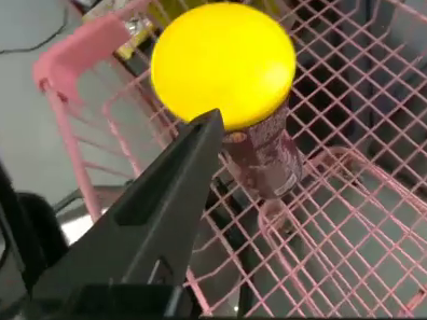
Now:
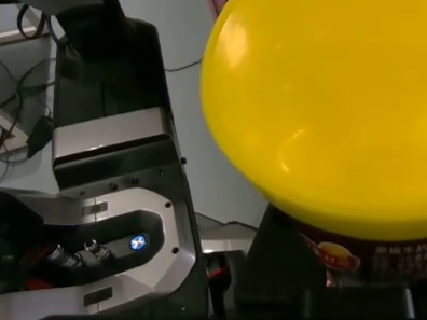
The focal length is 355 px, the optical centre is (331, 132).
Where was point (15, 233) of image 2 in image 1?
out of view
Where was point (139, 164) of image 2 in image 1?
out of view
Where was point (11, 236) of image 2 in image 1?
out of view
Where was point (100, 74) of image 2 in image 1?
out of view
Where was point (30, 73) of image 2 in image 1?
out of view
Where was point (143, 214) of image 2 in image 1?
out of view
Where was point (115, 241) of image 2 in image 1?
out of view
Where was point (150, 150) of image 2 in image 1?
out of view
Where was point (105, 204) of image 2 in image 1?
out of view
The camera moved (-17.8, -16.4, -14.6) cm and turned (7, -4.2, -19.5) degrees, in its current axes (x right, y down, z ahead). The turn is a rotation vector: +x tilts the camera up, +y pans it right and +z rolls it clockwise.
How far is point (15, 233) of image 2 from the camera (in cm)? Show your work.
Same point in image 1: out of view, so can't triangulate
Depth by eye ~ 31.2 cm
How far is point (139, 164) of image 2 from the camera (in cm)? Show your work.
Same point in image 1: out of view, so can't triangulate
Depth by eye ~ 44.8 cm
